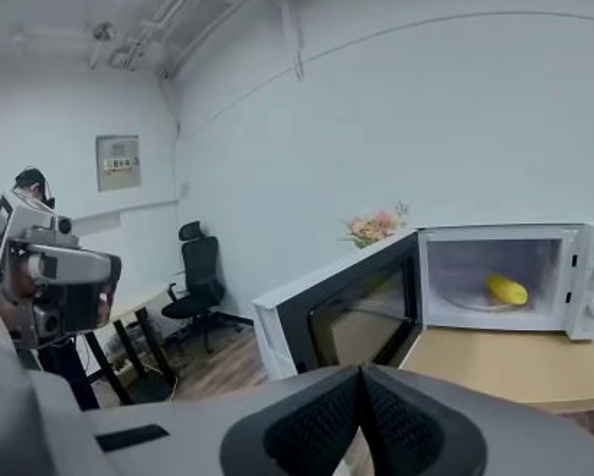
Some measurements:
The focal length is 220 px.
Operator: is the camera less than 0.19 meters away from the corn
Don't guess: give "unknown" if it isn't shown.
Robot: nope
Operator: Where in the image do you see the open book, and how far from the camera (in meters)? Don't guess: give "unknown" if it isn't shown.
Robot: unknown
